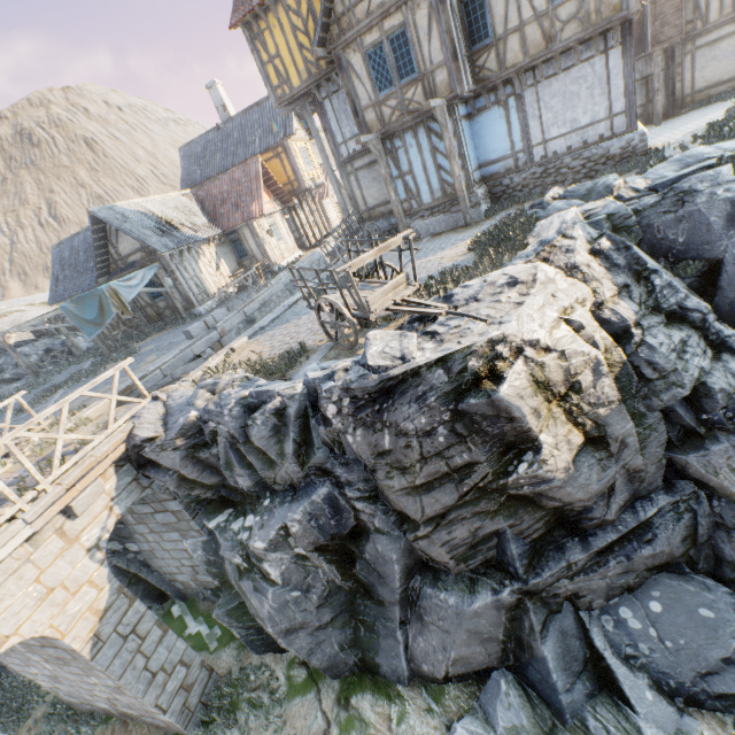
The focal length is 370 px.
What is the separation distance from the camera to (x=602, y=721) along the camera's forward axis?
6496mm

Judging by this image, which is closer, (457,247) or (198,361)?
(457,247)

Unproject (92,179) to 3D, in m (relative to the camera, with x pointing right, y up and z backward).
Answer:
(-55.48, 37.87, -74.12)

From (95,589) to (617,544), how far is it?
32.2 feet

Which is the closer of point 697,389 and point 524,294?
point 524,294

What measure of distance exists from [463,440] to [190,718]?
29.2 feet

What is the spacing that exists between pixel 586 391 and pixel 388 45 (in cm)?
1294

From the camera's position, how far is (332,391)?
19.3ft

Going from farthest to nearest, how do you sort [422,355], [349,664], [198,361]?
[198,361] → [349,664] → [422,355]

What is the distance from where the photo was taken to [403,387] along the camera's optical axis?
18.2 feet

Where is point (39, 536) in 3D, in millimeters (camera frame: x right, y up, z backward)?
(-5705, -2947, -6395)

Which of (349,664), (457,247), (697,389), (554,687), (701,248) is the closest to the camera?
(697,389)

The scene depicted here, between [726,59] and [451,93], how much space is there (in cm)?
1514

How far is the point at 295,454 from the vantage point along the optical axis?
6652 millimetres

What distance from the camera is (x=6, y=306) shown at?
3316 centimetres

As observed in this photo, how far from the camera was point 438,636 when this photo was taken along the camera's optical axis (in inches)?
277

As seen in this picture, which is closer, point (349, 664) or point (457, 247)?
point (349, 664)

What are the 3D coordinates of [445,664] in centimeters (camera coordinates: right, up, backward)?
(151, -579, -717)

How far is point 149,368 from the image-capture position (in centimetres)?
1238

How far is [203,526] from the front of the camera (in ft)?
31.0

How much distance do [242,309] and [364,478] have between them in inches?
479

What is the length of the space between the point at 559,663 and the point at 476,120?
52.9 feet

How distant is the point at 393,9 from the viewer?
11469 mm
